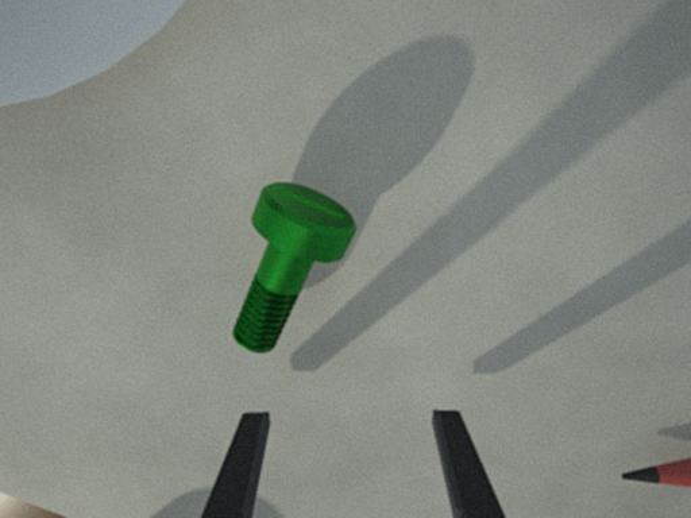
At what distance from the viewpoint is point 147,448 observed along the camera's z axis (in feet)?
0.516

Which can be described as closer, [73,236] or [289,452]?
[73,236]

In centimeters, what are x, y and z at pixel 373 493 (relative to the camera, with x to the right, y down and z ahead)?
(0.9, 7.9, 16.5)

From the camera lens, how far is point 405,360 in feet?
0.461

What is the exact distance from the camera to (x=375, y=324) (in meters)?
0.135

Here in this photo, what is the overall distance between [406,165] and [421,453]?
0.094 meters

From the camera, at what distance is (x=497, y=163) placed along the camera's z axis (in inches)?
4.54

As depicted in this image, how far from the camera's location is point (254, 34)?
0.104 m

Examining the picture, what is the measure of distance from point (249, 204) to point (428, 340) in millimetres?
62

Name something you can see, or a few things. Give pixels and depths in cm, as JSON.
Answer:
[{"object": "bolt", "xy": [281, 274], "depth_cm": 11.0}]

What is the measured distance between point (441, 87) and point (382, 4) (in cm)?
2.1

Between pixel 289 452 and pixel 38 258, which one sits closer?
pixel 38 258

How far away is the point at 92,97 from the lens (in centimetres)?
11.0

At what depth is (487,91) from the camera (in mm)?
108

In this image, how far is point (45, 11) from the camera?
92 mm

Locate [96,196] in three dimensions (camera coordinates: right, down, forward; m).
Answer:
(-0.061, -0.015, 0.120)
